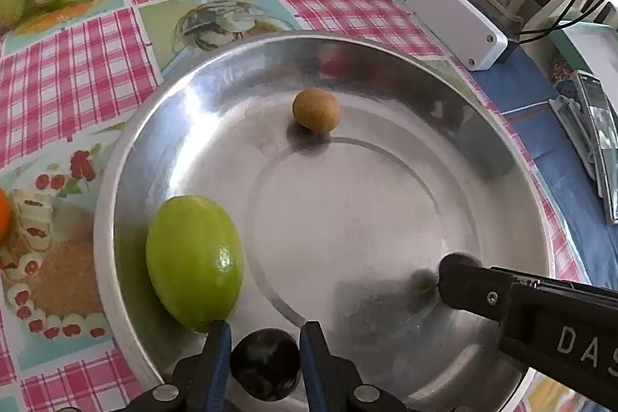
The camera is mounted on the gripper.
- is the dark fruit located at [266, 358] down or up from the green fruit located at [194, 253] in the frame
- down
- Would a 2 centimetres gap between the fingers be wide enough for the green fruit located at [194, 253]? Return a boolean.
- false
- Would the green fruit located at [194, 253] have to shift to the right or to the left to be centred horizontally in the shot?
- right
